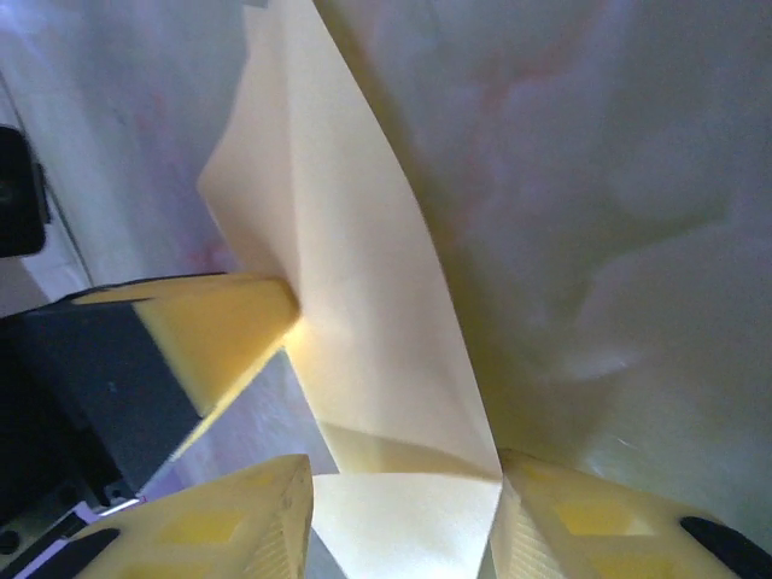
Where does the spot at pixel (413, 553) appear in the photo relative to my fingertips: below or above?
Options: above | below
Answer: below
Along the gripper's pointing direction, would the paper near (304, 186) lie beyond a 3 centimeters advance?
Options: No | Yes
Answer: Yes
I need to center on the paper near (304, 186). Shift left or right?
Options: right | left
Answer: left
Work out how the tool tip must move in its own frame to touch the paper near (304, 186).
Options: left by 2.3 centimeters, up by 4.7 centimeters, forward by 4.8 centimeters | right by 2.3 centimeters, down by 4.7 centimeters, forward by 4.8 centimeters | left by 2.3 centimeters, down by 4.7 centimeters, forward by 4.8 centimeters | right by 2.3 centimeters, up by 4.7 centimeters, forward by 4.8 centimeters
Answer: left by 2.3 centimeters, up by 4.7 centimeters, forward by 4.8 centimeters
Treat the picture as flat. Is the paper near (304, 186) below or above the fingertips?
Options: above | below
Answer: above
